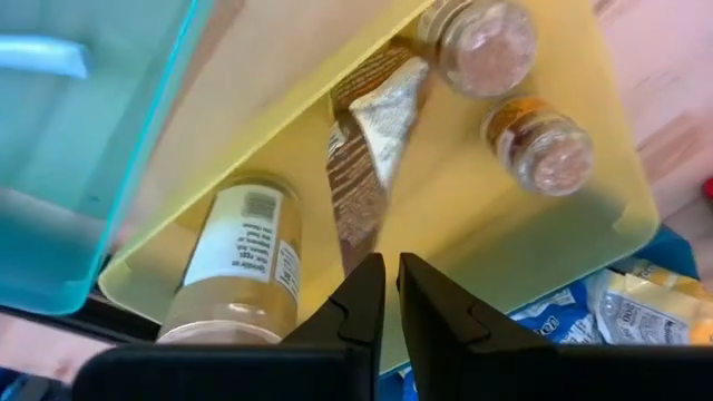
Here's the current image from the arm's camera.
1. In camera terms, the target is the brown-and-white food packet at (x=368, y=156): what left/right, up/down and forward/back move should the labelled jar at (x=233, y=262) make to get there? Measure in inches.
right by 2.4 in, then up by 1.7 in, then back by 1.1 in
2. Which direction, right or left, takes the gripper farther from the yellow bin at (x=579, y=251)?
left
3. In image coordinates, is the brown-and-white food packet located right or left of the teal bin at (x=77, y=145)?
right
4. From the teal bin at (x=77, y=145), which vertical direction in the image leads to the yellow bin at (x=579, y=251)? Say up or down.
down
5. To get to the teal bin at (x=77, y=145), which way along the depth axis does the brown-and-white food packet move, closer to the camera or farther from it?
farther
6. Is the yellow bin at (x=579, y=251) at a larger or smaller distance from the camera than the brown-and-white food packet? Say farther or closer.
farther
